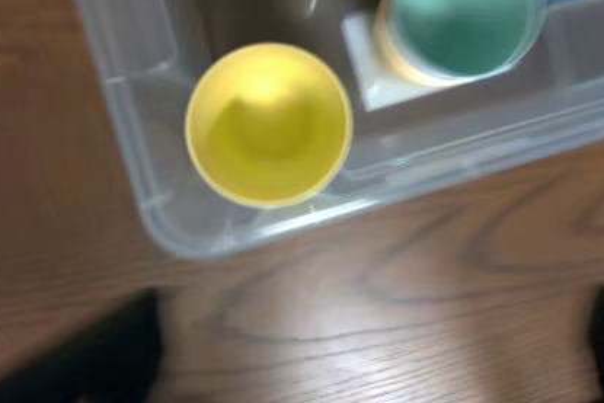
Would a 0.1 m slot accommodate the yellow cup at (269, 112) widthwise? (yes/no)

Yes

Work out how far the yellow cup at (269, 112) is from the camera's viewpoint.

It's roughly 248 mm from the lens.

